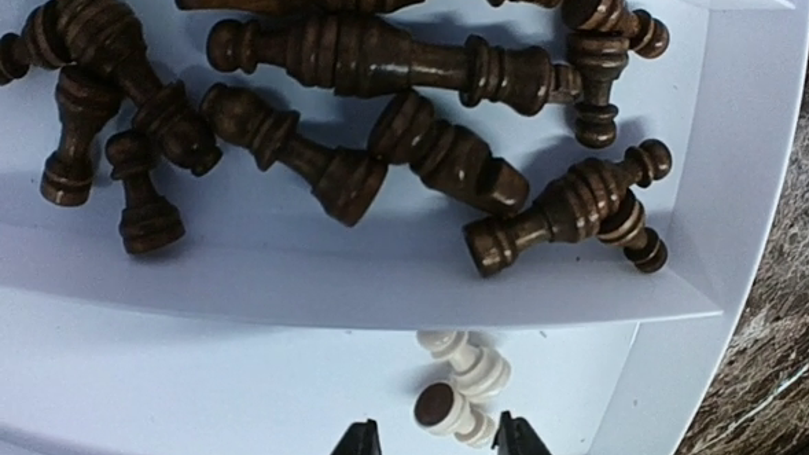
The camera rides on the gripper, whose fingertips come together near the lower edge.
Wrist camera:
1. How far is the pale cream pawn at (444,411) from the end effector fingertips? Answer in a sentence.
The gap between the jaw tips and the pale cream pawn at (444,411) is about 3.0 cm.
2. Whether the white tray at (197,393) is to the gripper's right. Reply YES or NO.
NO
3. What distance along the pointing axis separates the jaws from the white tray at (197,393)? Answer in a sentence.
Only counting the approach direction, the white tray at (197,393) is forward of the fingertip plane by 2.4 cm.
